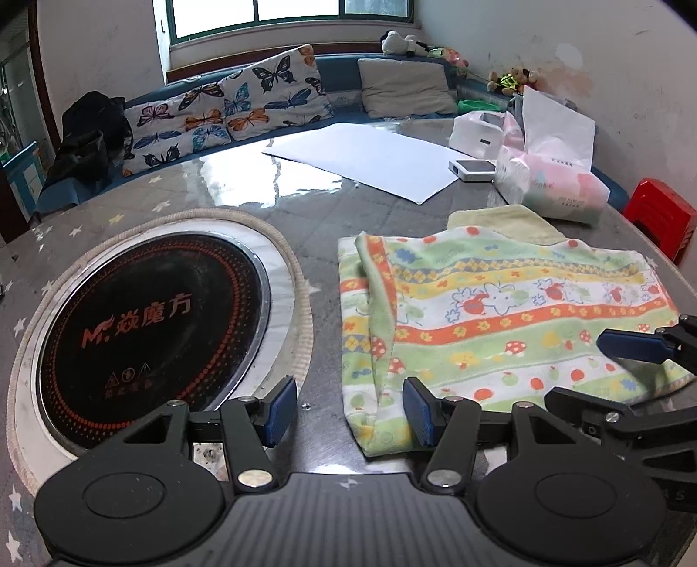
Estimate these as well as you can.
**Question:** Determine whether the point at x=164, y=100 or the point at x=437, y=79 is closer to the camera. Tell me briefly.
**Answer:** the point at x=164, y=100

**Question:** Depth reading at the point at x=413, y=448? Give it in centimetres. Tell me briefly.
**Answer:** About 14.9 cm from the camera.

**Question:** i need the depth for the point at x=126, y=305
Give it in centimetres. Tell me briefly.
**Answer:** Roughly 23.5 cm.

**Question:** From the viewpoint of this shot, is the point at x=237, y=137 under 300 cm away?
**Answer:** yes

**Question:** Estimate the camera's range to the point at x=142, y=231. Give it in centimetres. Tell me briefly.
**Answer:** Its depth is about 31.1 cm.

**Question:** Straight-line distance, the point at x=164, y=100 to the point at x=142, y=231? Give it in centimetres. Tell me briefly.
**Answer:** 162.7 cm or so.

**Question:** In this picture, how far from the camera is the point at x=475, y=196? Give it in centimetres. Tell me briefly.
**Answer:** I'd say 34.0 cm.

